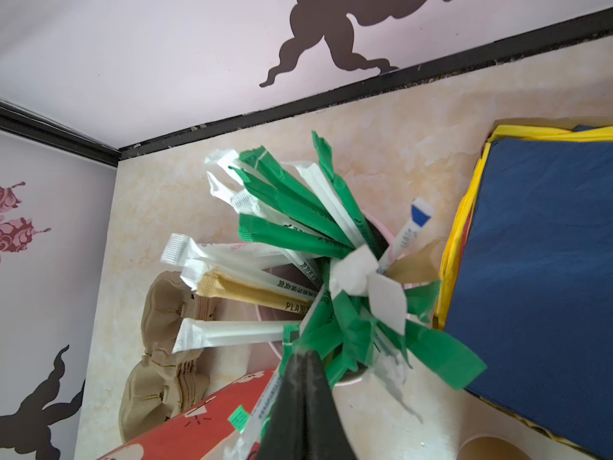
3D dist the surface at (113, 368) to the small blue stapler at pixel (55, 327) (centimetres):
Not visible
depth reading for the surface at (607, 45) (centimetres):
23.5
camera range to the straws at pixel (284, 222) (centimetres):
15.3
the surface at (453, 249) depth estimate (centimetres):
24.1
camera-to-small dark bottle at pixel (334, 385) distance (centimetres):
Small dark bottle not found
